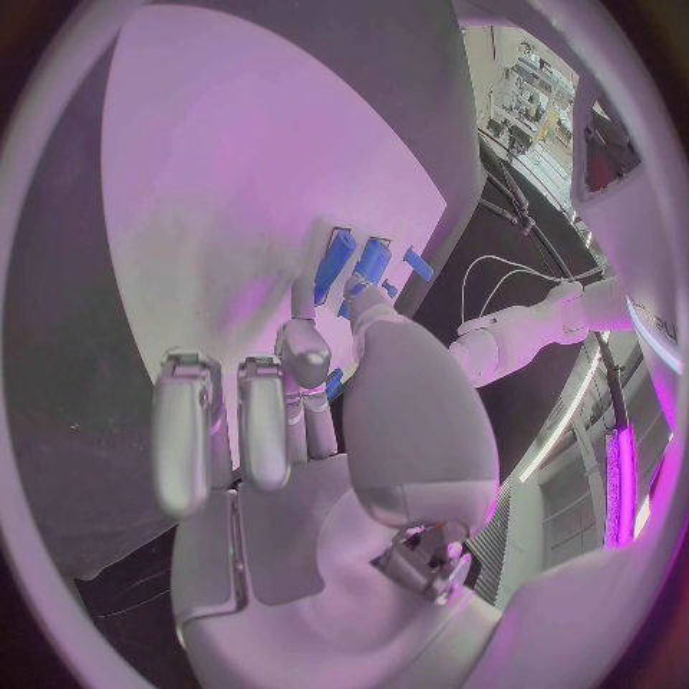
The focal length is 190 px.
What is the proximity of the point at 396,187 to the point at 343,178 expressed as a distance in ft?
0.233

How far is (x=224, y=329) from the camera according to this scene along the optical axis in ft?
0.351

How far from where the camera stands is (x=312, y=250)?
4.89 inches

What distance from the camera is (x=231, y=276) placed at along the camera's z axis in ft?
0.299

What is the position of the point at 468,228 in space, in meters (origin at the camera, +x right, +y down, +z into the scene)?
(0.498, -0.352, 0.593)

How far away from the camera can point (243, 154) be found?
2.32 inches

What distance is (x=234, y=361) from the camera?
130 millimetres

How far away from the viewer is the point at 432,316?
74.8cm

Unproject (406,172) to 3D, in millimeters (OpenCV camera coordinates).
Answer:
(62, -124, 143)

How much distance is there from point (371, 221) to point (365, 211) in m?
0.015

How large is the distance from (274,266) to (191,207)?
0.057 meters

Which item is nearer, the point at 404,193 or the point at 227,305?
the point at 227,305

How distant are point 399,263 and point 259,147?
0.232m

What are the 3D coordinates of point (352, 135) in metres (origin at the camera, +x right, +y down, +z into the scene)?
(0.008, -0.096, 0.087)

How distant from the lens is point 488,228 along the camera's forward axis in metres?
0.546

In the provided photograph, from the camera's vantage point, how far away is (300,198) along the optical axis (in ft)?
0.307

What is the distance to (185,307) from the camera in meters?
0.079

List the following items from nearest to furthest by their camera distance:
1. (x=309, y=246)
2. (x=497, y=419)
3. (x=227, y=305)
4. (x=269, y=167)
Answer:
(x=269, y=167) → (x=227, y=305) → (x=309, y=246) → (x=497, y=419)

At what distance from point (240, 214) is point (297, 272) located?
56 millimetres

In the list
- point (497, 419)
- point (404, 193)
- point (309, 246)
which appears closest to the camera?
point (309, 246)

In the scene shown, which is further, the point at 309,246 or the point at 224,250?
the point at 309,246

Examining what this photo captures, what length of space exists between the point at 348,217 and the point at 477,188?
1.721 ft

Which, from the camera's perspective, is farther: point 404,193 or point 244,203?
point 404,193
